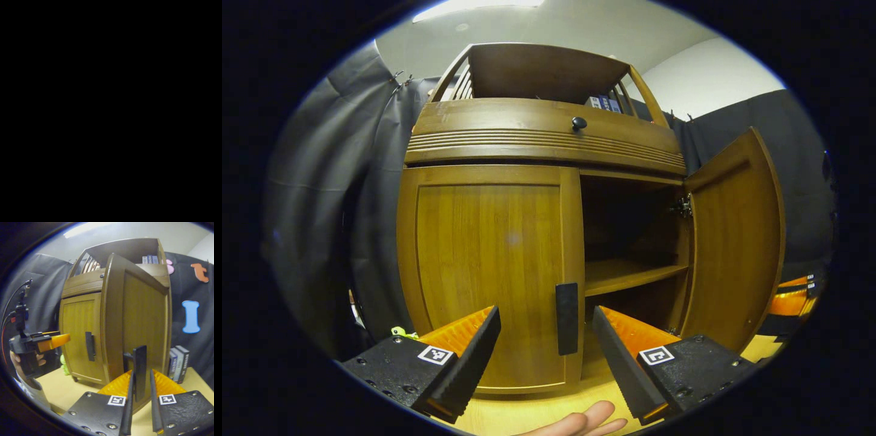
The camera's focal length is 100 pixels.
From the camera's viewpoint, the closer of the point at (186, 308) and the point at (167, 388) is the point at (167, 388).
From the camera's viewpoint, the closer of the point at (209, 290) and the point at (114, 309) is the point at (114, 309).
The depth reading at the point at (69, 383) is fifty-four centimetres.
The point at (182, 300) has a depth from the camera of fifty-two centimetres.
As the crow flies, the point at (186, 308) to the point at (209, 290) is thirty-seven centimetres.
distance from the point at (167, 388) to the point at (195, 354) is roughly seventy-eight centimetres
